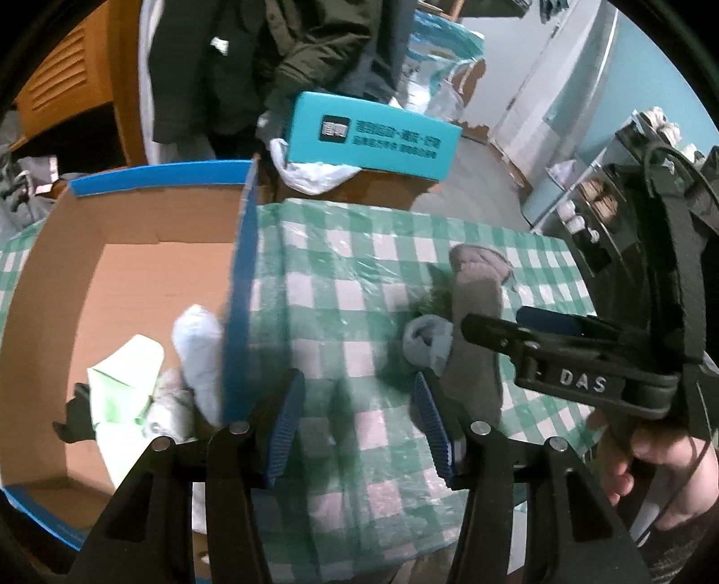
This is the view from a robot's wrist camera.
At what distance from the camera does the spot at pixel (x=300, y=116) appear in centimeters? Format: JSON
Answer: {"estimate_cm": 40.2}
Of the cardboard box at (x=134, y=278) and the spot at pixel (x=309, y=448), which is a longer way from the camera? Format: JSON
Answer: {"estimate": "cardboard box at (x=134, y=278)"}
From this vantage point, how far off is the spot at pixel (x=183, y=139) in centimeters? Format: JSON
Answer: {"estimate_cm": 39.2}
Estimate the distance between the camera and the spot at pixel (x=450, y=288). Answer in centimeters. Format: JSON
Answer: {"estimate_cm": 34.7}
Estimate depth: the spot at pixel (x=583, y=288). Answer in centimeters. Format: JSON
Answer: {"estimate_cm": 42.8}
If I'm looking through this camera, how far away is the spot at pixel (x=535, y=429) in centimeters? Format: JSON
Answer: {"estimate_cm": 27.3}
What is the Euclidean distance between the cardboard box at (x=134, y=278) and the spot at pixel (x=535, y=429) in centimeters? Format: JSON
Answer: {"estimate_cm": 52.0}
